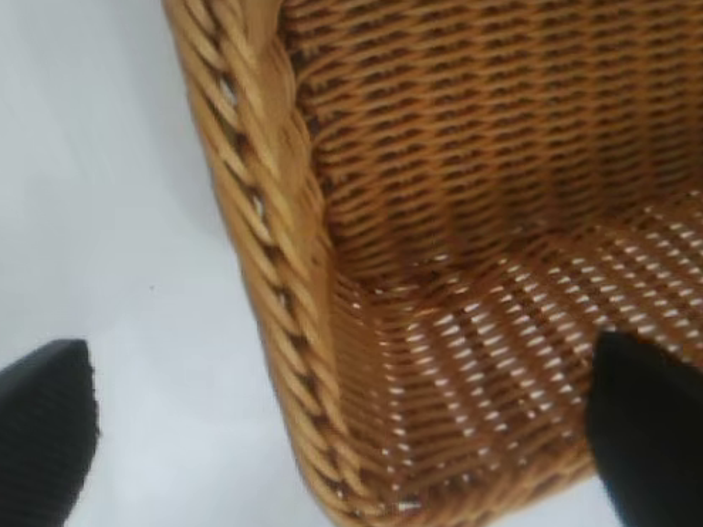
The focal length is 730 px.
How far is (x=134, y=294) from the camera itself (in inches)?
9.96

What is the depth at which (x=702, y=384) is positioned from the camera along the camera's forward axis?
3.97 inches

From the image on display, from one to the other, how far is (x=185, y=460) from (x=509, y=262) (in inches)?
5.76

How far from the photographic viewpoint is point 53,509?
110 mm

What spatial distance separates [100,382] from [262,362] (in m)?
0.057

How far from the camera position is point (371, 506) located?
192mm

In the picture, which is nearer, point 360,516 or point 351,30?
point 360,516

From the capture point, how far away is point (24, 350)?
0.249 m

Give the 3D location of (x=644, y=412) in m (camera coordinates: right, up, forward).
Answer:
(0.042, -0.021, 0.107)

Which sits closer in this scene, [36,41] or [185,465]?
[36,41]

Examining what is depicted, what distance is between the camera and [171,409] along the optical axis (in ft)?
0.907

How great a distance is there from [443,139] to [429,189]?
1.8 cm

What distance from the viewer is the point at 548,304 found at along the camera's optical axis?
263mm

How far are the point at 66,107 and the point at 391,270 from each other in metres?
0.122

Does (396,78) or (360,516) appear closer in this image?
(360,516)

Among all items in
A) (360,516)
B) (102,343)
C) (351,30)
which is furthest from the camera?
(102,343)

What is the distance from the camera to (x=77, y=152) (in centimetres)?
22.9

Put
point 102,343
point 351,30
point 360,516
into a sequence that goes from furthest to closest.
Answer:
point 102,343, point 351,30, point 360,516

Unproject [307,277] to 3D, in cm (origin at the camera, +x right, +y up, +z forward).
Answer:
(-1.0, -0.3, 16.6)

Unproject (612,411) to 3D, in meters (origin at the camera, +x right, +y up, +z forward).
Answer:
(0.041, -0.023, 0.117)

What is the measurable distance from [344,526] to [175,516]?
13.3cm

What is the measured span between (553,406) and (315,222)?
0.309 feet

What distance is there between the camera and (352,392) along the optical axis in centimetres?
22.3
